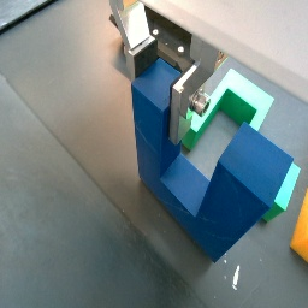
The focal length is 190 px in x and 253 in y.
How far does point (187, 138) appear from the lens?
225 millimetres

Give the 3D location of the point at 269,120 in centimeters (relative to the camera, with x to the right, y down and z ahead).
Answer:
(16.3, -3.4, 25.7)

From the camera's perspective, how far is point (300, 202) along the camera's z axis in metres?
0.21

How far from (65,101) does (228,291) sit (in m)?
0.26

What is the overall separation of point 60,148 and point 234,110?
21.8 centimetres

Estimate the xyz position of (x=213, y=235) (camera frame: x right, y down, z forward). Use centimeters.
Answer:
(5.0, 4.9, 14.9)

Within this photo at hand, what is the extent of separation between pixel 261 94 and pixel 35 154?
0.26 m

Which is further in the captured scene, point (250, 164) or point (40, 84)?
point (40, 84)

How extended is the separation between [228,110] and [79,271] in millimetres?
224

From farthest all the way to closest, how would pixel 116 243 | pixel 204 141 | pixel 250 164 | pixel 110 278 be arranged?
1. pixel 204 141
2. pixel 116 243
3. pixel 110 278
4. pixel 250 164

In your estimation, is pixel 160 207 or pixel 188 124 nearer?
pixel 188 124

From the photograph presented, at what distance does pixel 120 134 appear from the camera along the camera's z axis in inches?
9.41

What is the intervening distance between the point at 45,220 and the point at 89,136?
0.11 meters

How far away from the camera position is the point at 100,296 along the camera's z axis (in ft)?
0.39

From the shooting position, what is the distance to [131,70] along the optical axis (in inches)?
5.24

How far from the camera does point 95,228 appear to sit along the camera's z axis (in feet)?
0.52

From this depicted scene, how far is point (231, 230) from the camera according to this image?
4.96 inches

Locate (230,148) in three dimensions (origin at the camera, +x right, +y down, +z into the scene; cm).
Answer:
(4.6, -0.2, 10.7)

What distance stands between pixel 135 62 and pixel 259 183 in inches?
3.69

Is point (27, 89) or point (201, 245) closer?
point (201, 245)

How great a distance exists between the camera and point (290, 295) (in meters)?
0.17

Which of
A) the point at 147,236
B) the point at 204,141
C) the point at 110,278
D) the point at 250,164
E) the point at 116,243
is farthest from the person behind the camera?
the point at 204,141

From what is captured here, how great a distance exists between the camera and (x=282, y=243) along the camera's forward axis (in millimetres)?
192
